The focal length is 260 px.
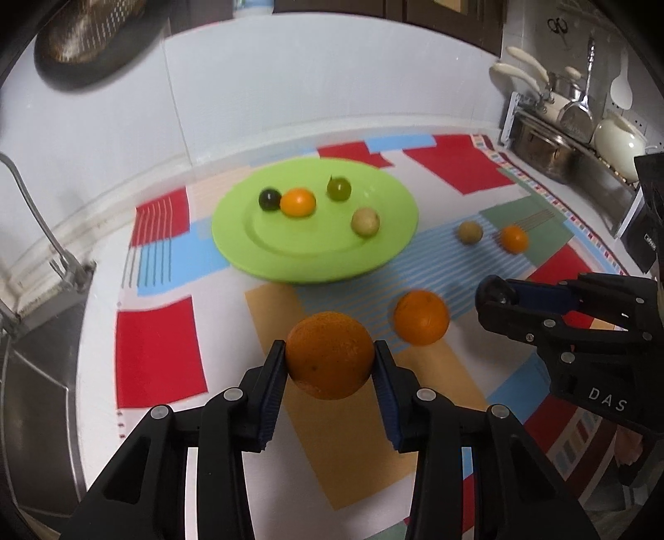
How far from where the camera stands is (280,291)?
0.691ft

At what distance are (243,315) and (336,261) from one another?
89mm

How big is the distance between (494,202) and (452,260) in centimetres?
17.2

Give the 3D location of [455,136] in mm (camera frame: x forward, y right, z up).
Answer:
(428, 269, 308)

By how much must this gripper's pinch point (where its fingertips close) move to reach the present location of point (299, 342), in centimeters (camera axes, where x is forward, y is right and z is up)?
(-3.2, -1.1, 1.1)

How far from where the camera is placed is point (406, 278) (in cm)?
21.7

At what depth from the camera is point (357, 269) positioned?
20.1 cm

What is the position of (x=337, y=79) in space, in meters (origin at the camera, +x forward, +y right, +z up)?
(0.299, 0.012, 0.308)

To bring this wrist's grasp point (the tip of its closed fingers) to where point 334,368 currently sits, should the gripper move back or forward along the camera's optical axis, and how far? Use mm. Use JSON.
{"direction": "back", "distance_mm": 38}

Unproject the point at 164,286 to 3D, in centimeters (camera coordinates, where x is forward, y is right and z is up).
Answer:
(21.6, -16.4, -0.4)

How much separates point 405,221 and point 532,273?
161 millimetres

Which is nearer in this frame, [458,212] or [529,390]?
[529,390]

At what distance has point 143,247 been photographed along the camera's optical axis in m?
0.243

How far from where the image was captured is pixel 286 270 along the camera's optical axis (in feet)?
0.671

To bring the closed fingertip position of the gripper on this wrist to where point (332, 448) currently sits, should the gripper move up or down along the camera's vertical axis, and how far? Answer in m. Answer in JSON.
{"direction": "down", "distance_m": 0.068}

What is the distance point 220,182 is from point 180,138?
95mm

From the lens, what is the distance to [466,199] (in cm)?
30.3

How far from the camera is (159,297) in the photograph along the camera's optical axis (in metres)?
0.207

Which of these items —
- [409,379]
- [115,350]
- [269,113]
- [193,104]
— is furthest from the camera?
[269,113]

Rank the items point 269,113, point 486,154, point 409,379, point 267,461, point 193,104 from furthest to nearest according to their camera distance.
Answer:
point 486,154 → point 269,113 → point 193,104 → point 267,461 → point 409,379

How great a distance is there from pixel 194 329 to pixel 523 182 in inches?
22.45

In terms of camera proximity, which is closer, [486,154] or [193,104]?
[193,104]

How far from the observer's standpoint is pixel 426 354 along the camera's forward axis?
0.172 m

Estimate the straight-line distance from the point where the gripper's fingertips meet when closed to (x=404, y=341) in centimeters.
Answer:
6.5

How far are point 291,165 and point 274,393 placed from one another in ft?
1.011

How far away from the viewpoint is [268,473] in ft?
0.401

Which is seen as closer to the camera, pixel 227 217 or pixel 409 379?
pixel 409 379
